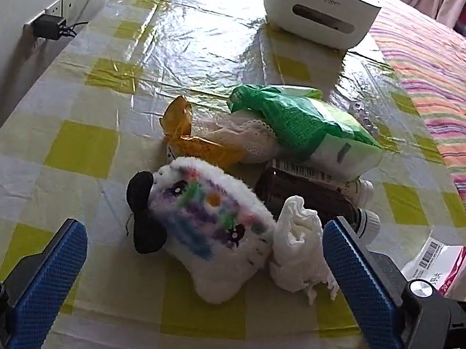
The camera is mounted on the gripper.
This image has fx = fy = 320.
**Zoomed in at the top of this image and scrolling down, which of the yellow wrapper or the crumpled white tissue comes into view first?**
the yellow wrapper

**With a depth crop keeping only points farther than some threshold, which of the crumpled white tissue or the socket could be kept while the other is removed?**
the socket

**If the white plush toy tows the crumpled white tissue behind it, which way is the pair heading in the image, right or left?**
left

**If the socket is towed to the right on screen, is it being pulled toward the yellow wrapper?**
yes

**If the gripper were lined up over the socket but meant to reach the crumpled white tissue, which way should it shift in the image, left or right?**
right

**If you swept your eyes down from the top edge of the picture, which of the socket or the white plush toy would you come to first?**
the socket

